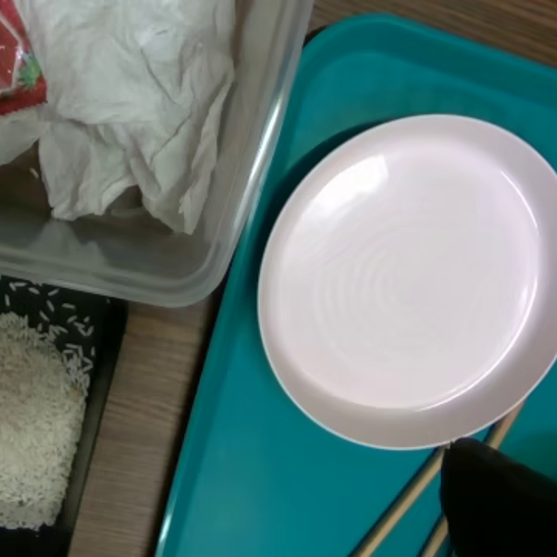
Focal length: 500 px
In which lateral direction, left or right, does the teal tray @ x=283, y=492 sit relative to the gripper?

right

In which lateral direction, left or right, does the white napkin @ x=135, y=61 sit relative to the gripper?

left

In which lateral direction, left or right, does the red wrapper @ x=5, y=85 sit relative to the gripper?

left

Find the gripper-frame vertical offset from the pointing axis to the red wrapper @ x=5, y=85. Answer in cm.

up 5.2

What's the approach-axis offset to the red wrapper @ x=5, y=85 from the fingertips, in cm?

16.3

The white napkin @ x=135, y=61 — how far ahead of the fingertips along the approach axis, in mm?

176

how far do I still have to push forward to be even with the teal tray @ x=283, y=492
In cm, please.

15.2

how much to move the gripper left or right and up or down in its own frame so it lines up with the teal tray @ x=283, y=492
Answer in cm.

right 5.0; down 18.5

